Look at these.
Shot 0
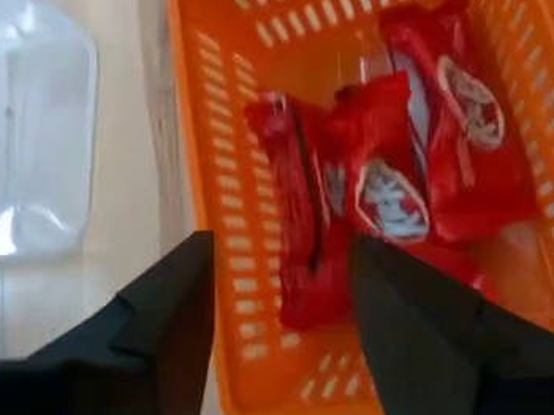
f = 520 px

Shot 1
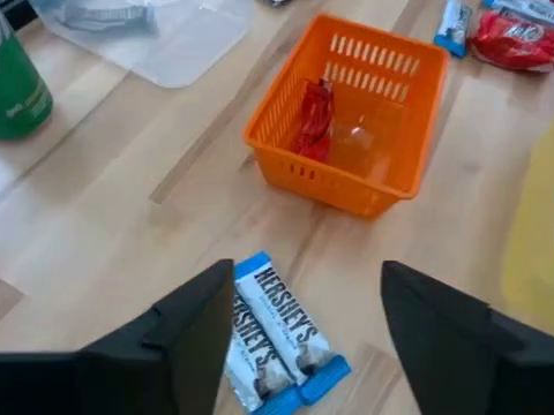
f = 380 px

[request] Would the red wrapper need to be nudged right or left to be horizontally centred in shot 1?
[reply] left
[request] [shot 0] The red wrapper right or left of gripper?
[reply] right
